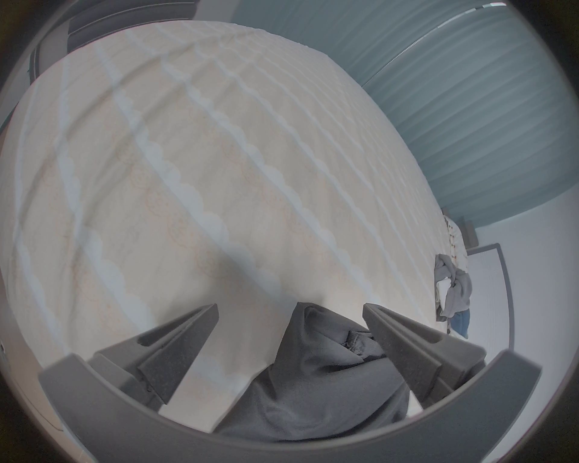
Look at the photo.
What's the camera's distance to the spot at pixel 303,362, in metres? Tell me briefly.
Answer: The spot at pixel 303,362 is at a depth of 0.097 metres.
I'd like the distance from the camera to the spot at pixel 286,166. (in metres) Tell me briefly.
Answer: The estimated depth of the spot at pixel 286,166 from the camera is 0.160 metres.
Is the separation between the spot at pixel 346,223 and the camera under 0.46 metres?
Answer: yes
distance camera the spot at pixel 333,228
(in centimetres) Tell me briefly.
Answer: The spot at pixel 333,228 appears at a camera distance of 17.1 centimetres.
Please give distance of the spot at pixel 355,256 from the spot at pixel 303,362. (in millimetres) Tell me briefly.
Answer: The distance from the spot at pixel 355,256 to the spot at pixel 303,362 is 128 millimetres.
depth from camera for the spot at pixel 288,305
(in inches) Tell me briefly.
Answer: Along the camera's viewing axis, the spot at pixel 288,305 is 4.8 inches out.
